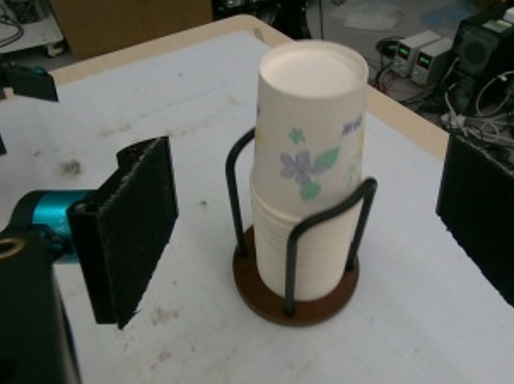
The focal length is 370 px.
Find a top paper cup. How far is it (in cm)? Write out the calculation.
Location: (311, 72)
Edge pixels: (303, 215), (316, 41)
Span in the image = sqrt((316 - 303)**2 + (215 - 41)**2) = 174 px
Physical span ~ 9.5 cm
Distance = focal length * physical span / span in the image = 370 * 9.5 / 174 = 20.2 cm
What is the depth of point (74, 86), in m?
0.510
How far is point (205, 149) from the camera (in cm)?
42.6
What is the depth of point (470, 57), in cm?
139.2
